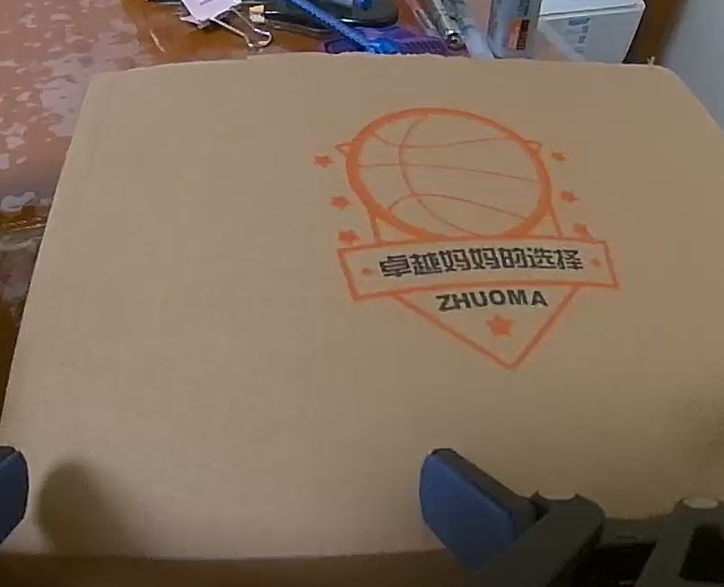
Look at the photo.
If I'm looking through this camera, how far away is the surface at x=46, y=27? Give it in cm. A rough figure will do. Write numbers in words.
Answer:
Thirty-seven centimetres.
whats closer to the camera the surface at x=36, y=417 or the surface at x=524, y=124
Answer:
The surface at x=36, y=417.
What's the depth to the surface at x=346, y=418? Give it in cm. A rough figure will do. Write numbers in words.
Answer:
Eighteen centimetres.
